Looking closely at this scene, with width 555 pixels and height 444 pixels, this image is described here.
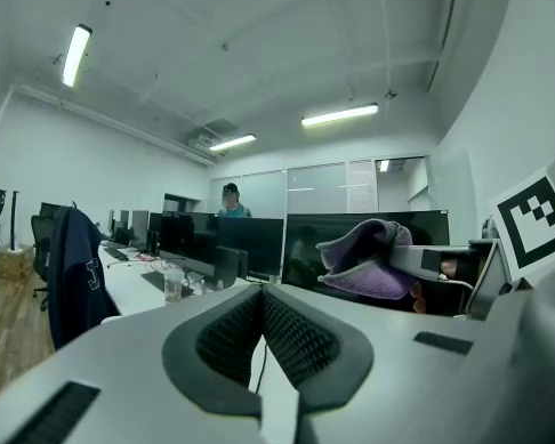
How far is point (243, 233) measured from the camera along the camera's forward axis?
131.4 cm

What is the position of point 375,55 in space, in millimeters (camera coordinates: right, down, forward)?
(1596, -2498, 1780)

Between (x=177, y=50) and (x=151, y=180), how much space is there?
2990 mm

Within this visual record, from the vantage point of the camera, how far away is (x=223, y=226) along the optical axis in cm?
142.0

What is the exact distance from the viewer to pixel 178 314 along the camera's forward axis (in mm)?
68

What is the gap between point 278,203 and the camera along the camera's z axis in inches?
154.38

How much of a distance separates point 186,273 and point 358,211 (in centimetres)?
304.2

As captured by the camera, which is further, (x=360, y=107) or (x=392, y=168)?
(x=392, y=168)

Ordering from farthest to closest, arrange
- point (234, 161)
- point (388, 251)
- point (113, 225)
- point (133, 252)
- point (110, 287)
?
point (234, 161), point (113, 225), point (133, 252), point (110, 287), point (388, 251)

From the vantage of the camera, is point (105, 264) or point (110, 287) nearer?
point (110, 287)

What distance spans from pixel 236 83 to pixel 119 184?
3.271m

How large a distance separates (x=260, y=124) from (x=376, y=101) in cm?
272.6

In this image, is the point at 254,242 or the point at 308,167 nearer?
the point at 254,242

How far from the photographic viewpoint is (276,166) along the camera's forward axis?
12.937 feet

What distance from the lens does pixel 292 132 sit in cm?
375.3

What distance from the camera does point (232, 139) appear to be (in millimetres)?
3398

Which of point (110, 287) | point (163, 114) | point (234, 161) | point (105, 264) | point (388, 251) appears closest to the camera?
point (388, 251)

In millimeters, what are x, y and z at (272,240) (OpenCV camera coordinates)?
(-35, 128, 1208)

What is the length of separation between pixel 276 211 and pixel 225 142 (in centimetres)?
196.0

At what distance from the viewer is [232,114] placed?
3.460m

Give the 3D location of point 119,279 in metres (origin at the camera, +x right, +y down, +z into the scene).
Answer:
(-1.042, 0.421, 0.886)

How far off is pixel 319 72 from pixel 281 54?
2.457 ft

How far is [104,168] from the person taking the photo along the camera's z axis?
248.0cm
